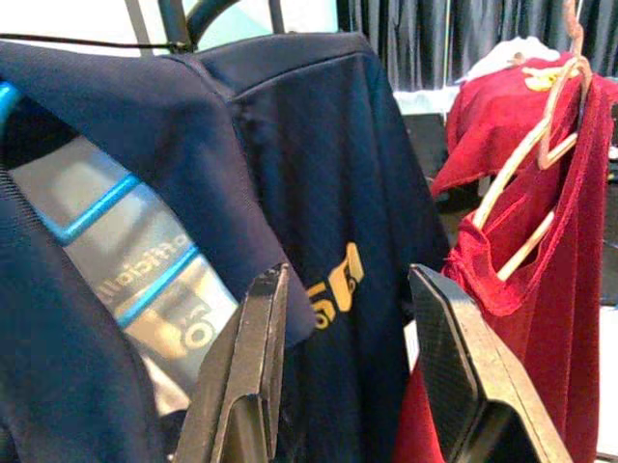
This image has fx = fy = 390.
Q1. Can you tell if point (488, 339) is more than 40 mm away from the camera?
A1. yep

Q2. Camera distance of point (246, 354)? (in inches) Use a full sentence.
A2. From where the picture was taken, point (246, 354) is about 3.0 in away.

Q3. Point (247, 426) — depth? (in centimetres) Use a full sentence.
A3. Point (247, 426) has a depth from the camera of 6.9 cm.

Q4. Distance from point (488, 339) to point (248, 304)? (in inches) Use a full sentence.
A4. distance from point (248, 304) to point (488, 339) is roughly 2.0 in

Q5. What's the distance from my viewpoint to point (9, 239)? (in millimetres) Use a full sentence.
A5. Looking through the camera, point (9, 239) is about 138 mm away.

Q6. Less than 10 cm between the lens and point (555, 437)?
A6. yep

